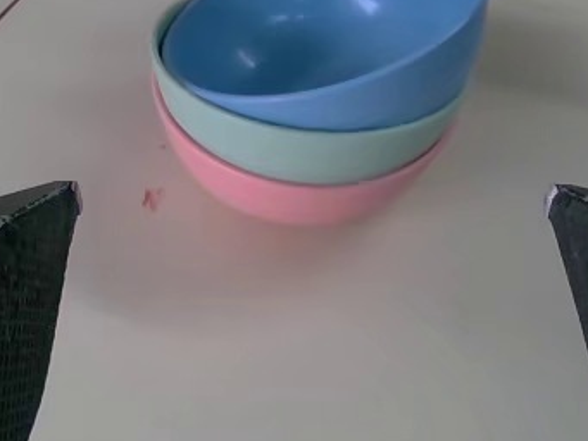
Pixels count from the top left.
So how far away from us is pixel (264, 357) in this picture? 25.3 cm
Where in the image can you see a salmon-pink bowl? (283, 192)
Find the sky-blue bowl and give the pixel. (326, 24)
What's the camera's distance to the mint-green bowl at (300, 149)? 23.2 cm
